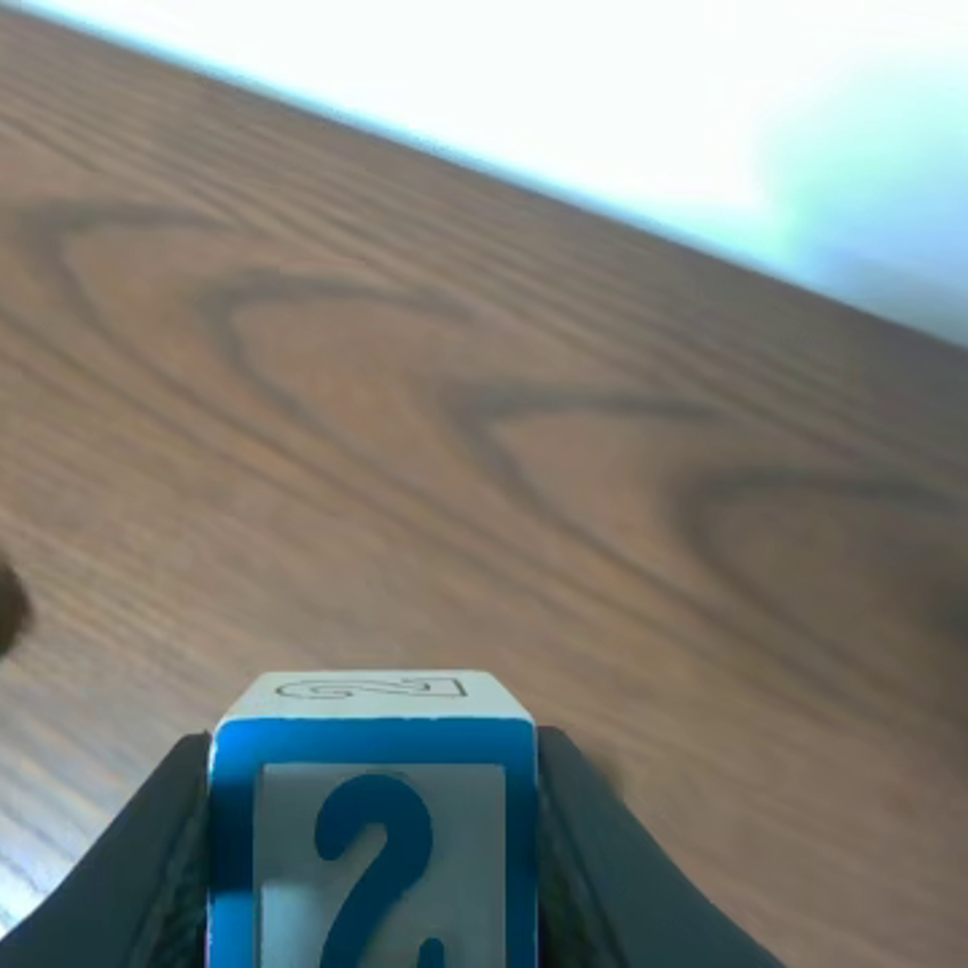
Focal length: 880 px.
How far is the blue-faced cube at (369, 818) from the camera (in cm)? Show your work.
Physical size ≈ 2.9 cm
Edge pixels: (211, 818), (533, 818)
Size in the image = 533 - 211 = 322 px
Depth = focal length · physical size / size in the image = 880 · 2.9 / 322 = 7.9 cm
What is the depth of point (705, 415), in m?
0.34
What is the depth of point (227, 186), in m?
0.38
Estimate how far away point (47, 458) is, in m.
0.34
